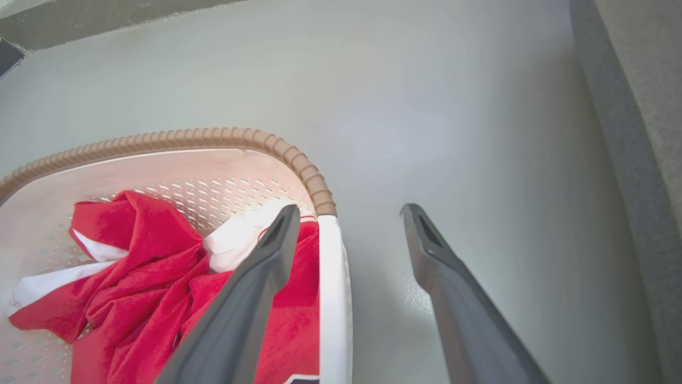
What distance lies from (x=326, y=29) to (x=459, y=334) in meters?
0.412

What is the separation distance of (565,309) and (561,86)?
0.215 m

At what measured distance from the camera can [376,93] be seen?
31.2 centimetres

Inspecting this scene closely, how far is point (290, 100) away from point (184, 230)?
0.201 metres

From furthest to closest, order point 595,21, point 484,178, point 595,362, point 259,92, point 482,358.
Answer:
point 259,92, point 484,178, point 595,362, point 595,21, point 482,358

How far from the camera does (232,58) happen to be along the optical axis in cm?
39.6

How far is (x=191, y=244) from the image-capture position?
0.239 m

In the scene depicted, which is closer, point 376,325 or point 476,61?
point 376,325

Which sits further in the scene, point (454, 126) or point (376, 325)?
point (454, 126)

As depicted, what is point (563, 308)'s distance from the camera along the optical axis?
192 millimetres

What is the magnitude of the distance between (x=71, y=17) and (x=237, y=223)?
0.549 metres

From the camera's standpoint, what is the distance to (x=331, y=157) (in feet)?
0.963

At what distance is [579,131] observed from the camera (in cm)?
23.7

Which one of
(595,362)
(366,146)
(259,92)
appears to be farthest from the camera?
(259,92)

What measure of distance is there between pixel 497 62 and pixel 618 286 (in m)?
0.242

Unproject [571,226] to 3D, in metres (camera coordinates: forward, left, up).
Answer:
(0.211, -0.192, -0.029)

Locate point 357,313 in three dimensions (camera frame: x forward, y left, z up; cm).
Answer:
(22.3, -1.4, -10.5)

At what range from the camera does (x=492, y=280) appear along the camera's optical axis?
0.212 meters

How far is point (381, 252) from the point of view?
0.790ft

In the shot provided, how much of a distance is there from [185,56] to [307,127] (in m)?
0.284

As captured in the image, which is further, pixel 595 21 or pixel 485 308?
pixel 595 21

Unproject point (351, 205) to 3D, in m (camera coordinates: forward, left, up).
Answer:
(0.265, -0.011, -0.014)

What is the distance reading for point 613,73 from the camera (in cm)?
13.0
